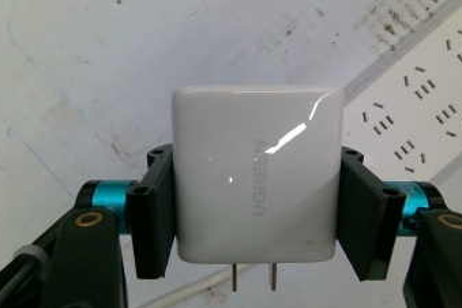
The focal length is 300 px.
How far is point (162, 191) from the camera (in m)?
0.082
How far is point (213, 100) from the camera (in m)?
0.084
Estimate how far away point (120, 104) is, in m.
0.255
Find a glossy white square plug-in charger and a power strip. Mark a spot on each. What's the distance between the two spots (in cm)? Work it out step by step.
Glossy white square plug-in charger: pixel (258, 132), depth ≈ 8.6 cm
Power strip: pixel (440, 97), depth ≈ 22.5 cm
Offset across the image ≈ 16.2 cm
Depth offset = 22.5 - 8.6 = 13.9 cm
Distance = sqrt(offset across the image^2 + depth offset^2) = sqrt(16.2^2 + 13.9^2) = 21.3 cm
